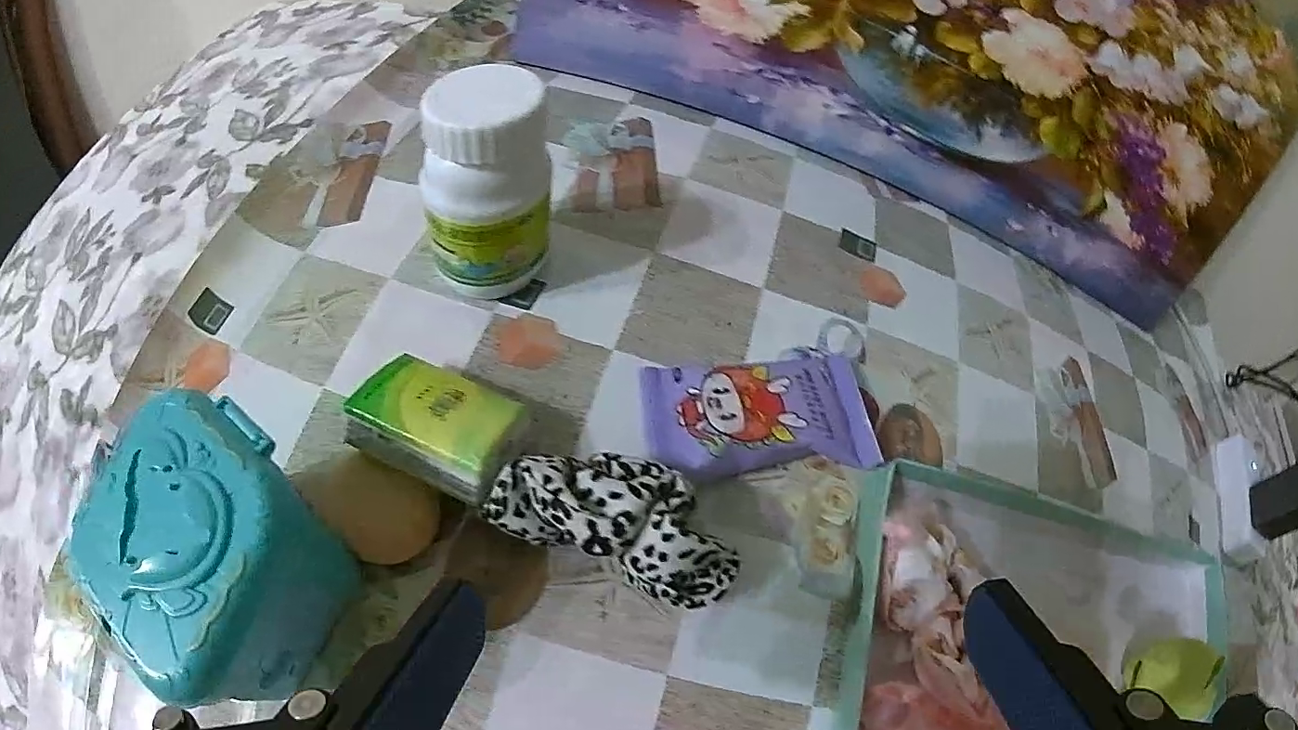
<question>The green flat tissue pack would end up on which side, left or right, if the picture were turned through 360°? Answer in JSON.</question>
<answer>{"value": "left"}</answer>
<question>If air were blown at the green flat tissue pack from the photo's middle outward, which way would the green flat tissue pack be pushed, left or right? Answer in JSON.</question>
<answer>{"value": "left"}</answer>
